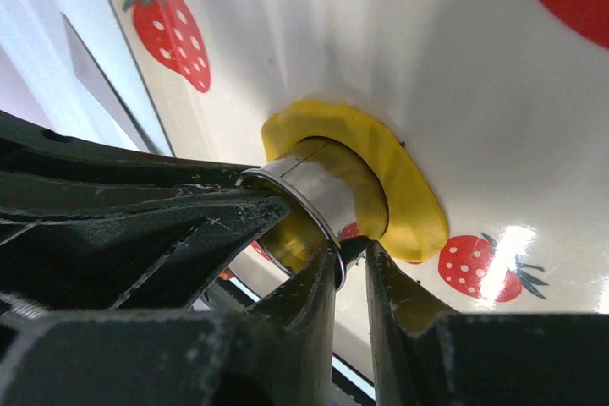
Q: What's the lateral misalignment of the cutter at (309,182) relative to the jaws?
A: left by 1.6 centimetres
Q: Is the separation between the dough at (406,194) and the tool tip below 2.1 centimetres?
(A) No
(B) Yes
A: A
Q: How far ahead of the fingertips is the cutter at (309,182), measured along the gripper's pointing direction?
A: 0.9 centimetres
